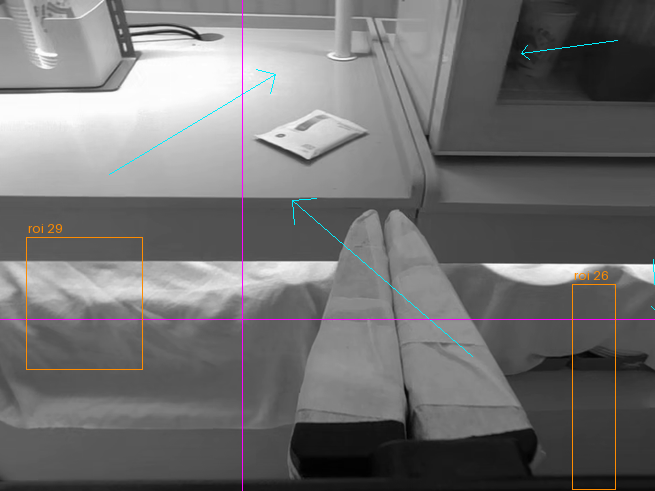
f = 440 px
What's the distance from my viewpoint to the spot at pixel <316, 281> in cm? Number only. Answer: 79.9
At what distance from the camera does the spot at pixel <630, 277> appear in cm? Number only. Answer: 77.5
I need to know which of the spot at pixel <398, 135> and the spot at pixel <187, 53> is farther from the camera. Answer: spot at pixel <187, 53>
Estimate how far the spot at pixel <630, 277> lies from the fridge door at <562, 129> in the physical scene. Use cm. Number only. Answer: 39.6
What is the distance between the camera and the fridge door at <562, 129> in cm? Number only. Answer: 54.6
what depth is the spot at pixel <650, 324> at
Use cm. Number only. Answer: 80.2
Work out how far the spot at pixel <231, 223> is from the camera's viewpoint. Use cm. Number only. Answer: 52.6
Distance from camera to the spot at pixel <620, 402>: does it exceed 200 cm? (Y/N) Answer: N
